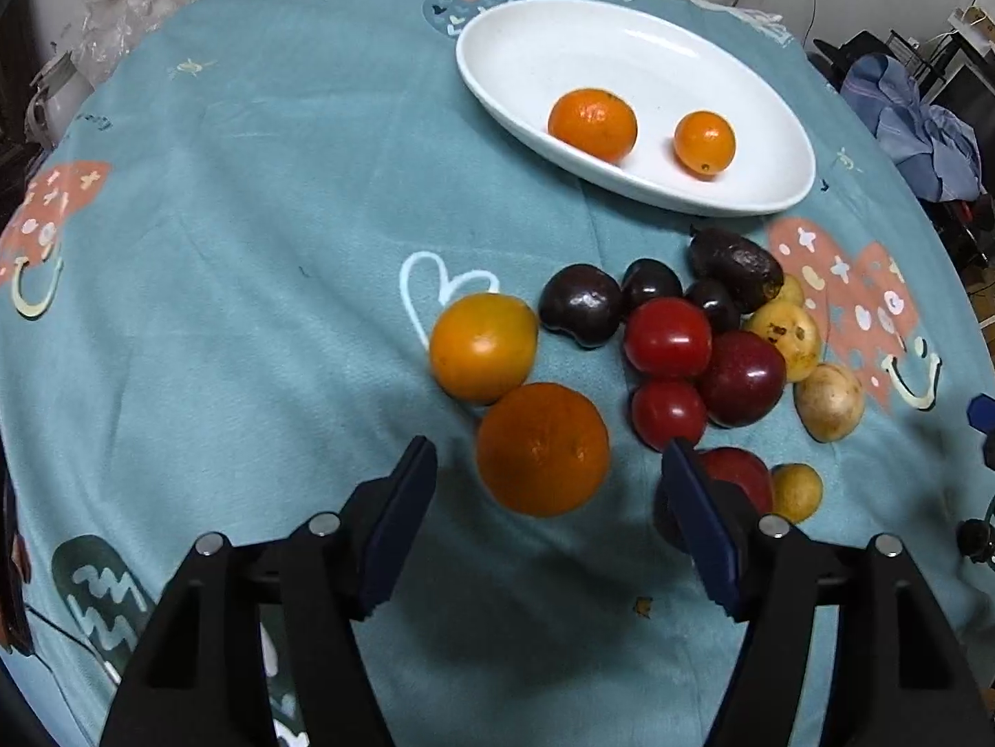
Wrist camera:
Prompt: Estimate the real-world distance between the yellow-orange fruit at x=482, y=347 and the white oval dish at x=519, y=34. Use inches. Round it.
Response: 10 in

Prompt: What's the distance from my viewpoint to the yellow-orange fruit at x=482, y=347 (inches)? Round it.
Response: 5 in

Prompt: Give the depth of the teal cloth at x=238, y=239 relative to the camera. Use inches. Round it.
Response: 6 in

Prompt: 2 in: is the yellow-orange fruit at x=482, y=347 wider than that? Write 1 for yes and 0 for no.
Response: 0

